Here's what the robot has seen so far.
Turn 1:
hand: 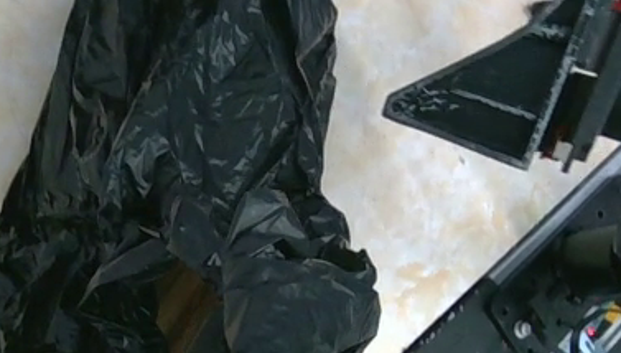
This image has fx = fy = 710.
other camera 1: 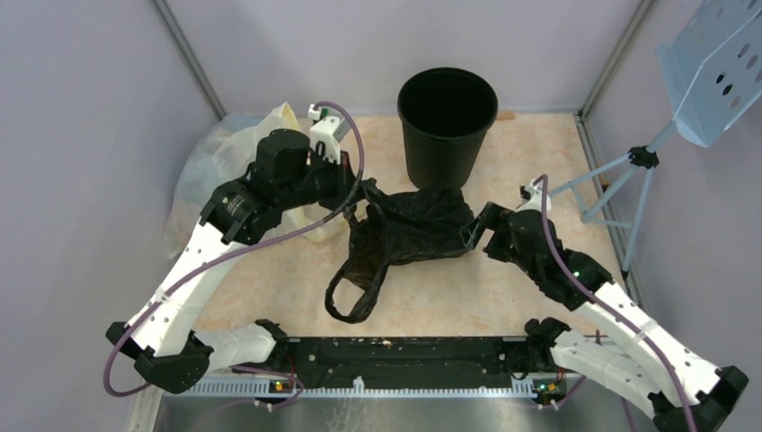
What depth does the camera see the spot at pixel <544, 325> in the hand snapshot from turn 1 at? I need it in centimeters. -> 59.6cm
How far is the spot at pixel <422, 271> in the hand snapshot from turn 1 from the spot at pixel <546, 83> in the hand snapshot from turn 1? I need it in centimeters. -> 24.9cm
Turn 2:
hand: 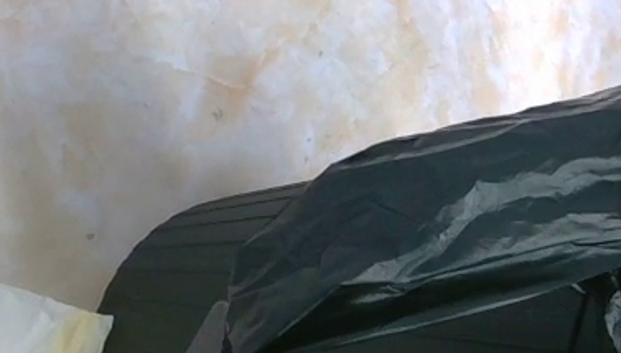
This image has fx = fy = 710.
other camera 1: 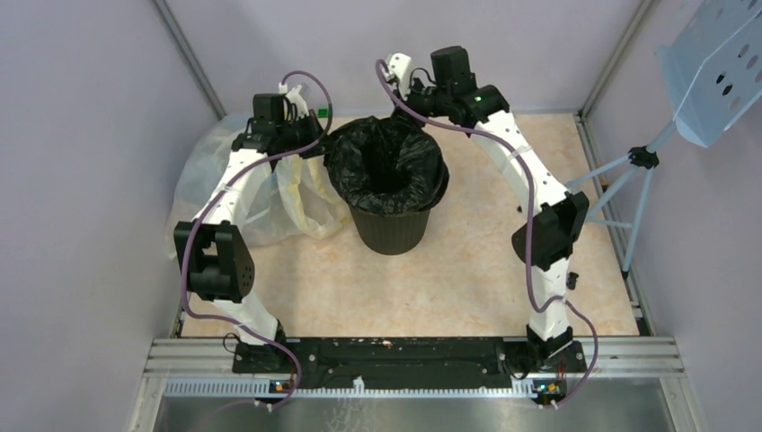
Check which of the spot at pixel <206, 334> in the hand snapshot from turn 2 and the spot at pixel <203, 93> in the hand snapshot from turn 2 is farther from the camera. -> The spot at pixel <203, 93> in the hand snapshot from turn 2
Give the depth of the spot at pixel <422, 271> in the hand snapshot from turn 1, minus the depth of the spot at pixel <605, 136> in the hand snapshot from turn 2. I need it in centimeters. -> 43.6cm
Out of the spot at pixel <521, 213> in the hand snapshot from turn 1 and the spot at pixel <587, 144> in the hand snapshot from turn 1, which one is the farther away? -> The spot at pixel <521, 213> in the hand snapshot from turn 1
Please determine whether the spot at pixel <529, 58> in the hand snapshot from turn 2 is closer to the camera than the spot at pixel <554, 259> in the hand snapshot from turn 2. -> No
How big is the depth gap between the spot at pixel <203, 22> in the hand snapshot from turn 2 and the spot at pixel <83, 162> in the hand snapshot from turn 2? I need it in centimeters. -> 5.2cm
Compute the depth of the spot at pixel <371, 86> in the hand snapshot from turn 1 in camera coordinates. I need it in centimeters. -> 57.2cm
